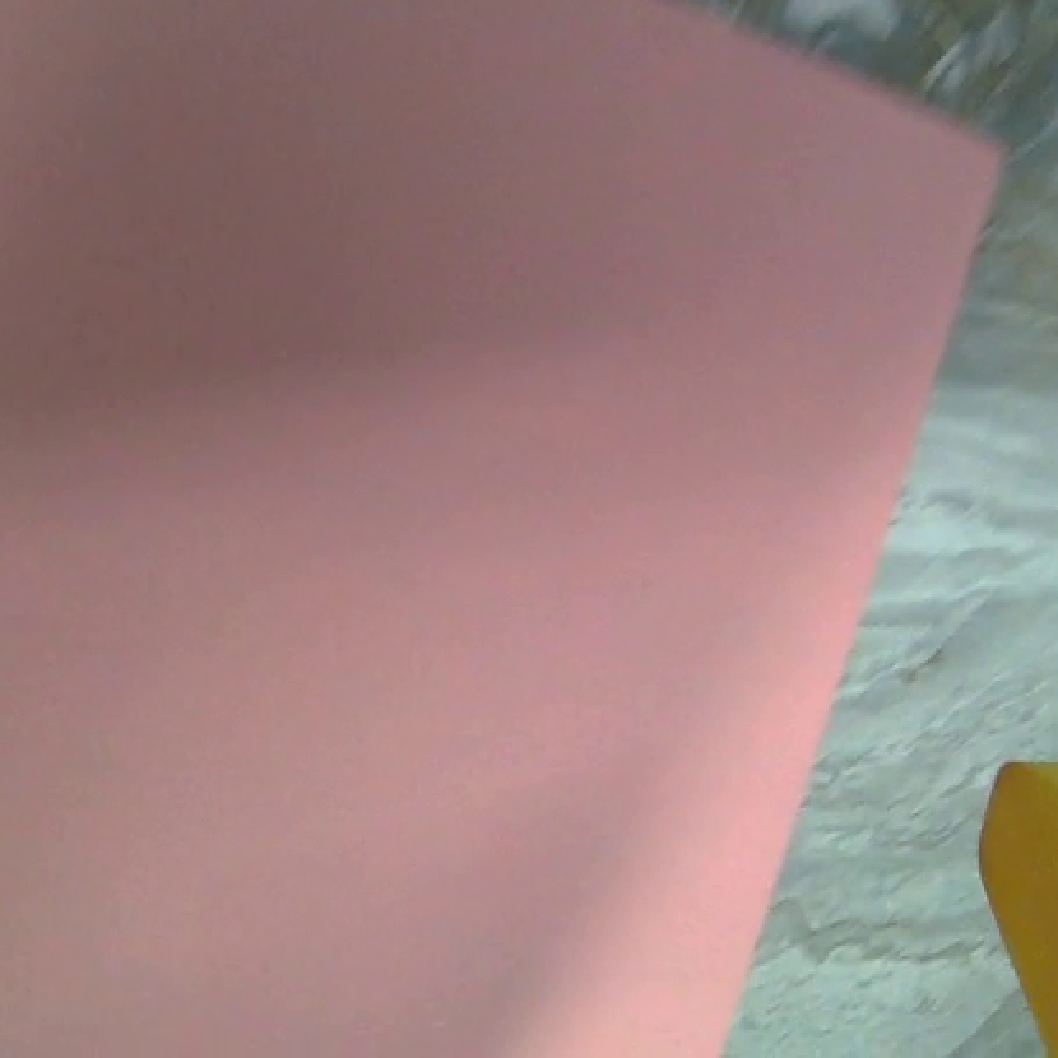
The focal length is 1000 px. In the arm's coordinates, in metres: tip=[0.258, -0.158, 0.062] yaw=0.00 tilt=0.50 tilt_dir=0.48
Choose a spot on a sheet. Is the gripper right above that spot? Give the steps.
Sheet: pixel (271, 427)
Where the gripper would land: (315, 634)
Offset right in the image ≈ -0.005 m
Offset up in the image ≈ 0.029 m
Image right, in the arm's axes = (cos(yaw), sin(yaw)) = (cos(0.00), sin(0.00)) = (1.000, 0.000)
Image up, in the arm's axes = (-sin(yaw), cos(yaw)) = (0.000, 1.000)
Move = offset right × image right + offset up × image up = -0.005 × (1.000, 0.000) + 0.029 × (0.000, 1.000) = (-0.005, 0.029) m
New position = tip + move = (0.258, -0.158) + (-0.005, 0.029) = (0.253, -0.129) m
Length of the move = √((-0.005)² + 0.029²) = 0.029 m
Lined up (within 0.02 m)? 0.029 ≥ 0.02, so no
